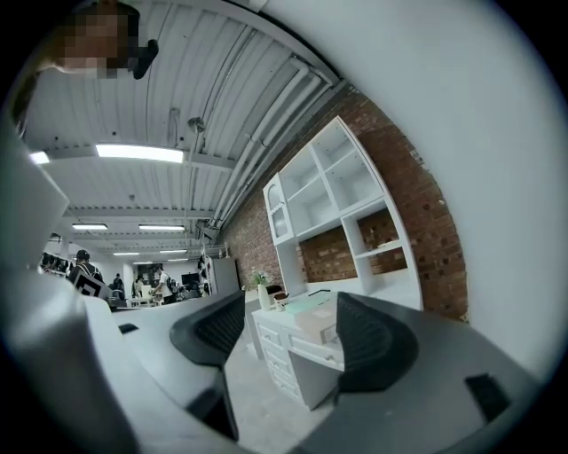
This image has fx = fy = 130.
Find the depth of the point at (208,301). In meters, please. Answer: 0.07
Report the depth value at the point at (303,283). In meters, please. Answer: 1.30
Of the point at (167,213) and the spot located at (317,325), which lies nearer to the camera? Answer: spot located at (317,325)
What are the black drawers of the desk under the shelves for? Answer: The desk's drawers are white, not black.
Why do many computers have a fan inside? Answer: The fan moves air through the computer to keep its parts from overheating.
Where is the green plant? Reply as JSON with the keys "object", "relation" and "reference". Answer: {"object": "green plant", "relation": "on", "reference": "white desk"}
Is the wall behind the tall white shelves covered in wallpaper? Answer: No, the wall behind the shelves is bare brick.
